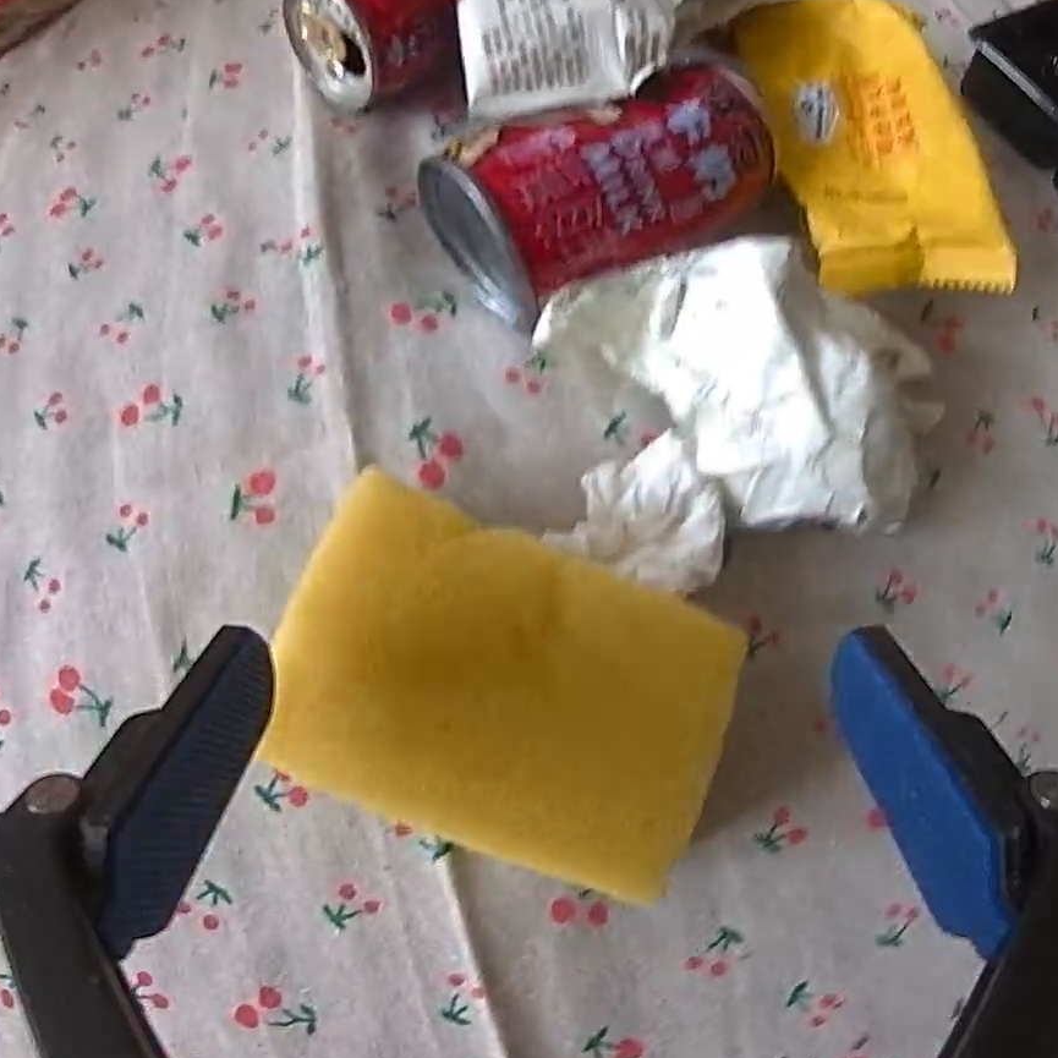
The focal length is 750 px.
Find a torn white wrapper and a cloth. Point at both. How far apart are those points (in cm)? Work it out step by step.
Torn white wrapper: pixel (780, 385), depth ≈ 14.7 cm
Cloth: pixel (448, 656), depth ≈ 13.0 cm
Difference across the image ≈ 8.2 cm
Depth difference = 14.7 − 13.0 = 1.7 cm
Straight-line distance = √(difference across the image² + depth difference²) = √(8.2² + 1.7²) = 8.4 cm
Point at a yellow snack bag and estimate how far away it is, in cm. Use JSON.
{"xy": [876, 147], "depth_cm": 19.5}
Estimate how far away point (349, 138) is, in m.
0.215
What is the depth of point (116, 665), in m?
0.151
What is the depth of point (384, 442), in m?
0.179
